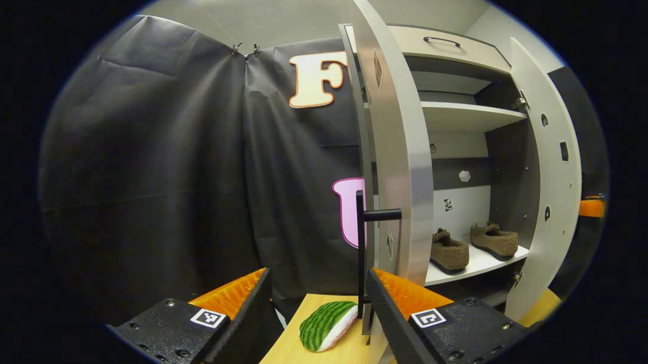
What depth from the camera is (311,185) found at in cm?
67.3

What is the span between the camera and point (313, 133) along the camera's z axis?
66.4 centimetres

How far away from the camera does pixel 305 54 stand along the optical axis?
0.648 metres

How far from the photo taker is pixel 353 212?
66.0cm

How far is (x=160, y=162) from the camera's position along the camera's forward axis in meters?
0.334

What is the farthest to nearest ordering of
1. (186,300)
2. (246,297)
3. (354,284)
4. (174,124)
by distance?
(354,284)
(174,124)
(186,300)
(246,297)

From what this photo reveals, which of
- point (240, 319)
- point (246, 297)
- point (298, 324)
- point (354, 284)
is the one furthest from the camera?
point (354, 284)

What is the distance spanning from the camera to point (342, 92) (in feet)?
2.099

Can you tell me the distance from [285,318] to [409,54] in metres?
1.178

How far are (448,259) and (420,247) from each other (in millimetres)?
369

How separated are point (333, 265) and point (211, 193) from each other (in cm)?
52.4

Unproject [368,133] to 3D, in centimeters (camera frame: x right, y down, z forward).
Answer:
(7.8, -9.6, 31.7)

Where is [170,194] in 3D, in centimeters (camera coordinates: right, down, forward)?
(-37.0, 3.1, 35.5)

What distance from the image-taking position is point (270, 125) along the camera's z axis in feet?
2.174

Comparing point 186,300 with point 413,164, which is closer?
point 413,164

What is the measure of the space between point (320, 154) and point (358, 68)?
378mm

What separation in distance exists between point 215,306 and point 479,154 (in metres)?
0.805

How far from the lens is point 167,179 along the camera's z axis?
351mm

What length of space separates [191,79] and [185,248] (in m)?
0.564

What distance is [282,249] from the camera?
0.670 meters

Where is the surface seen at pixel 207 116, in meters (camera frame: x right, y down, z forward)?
(-0.361, -0.237, 0.490)

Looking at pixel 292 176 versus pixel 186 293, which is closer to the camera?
pixel 186 293

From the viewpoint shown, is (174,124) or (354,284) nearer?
(174,124)
